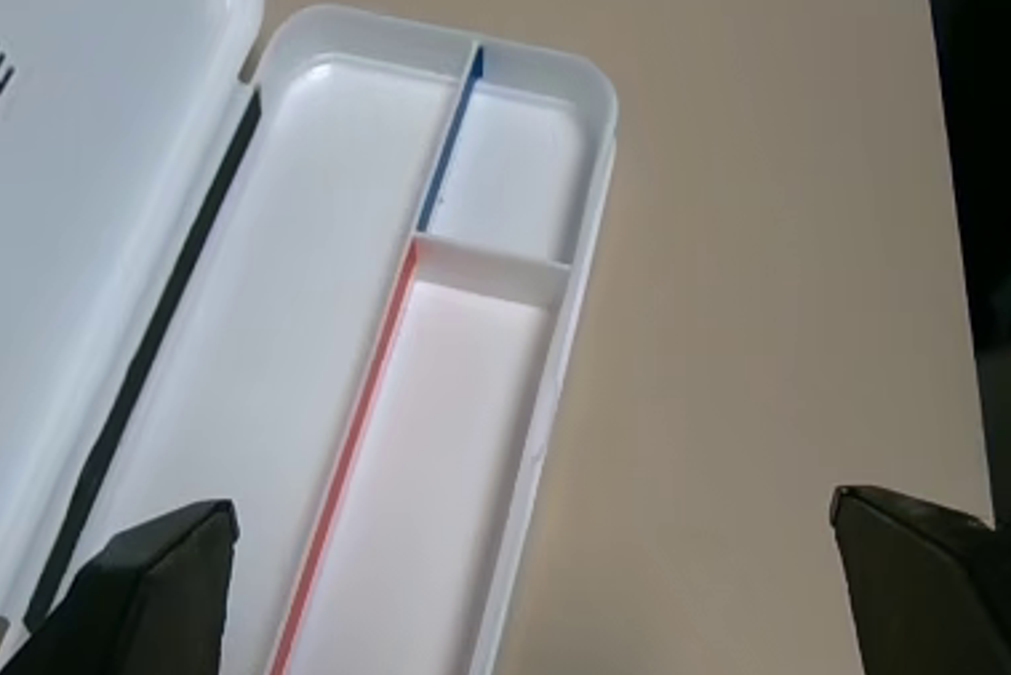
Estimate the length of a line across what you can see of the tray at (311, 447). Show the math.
Real size ≈ 8.5 cm
Opposite edges: (136, 405), (532, 502)
Apparent size = √((532 - 136)² + (502 - 405)²) = 408 px
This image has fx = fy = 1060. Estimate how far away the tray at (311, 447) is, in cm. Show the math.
Depth = focal length × real size / apparent size = 1060 × 8.5 / 408 = 22.1 cm
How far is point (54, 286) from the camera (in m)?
0.207
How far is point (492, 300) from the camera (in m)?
0.239
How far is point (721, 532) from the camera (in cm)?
22.2
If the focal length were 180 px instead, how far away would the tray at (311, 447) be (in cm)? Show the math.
Depth = focal length × real size / apparent size = 180 × 8.5 / 408 = 3.8 cm
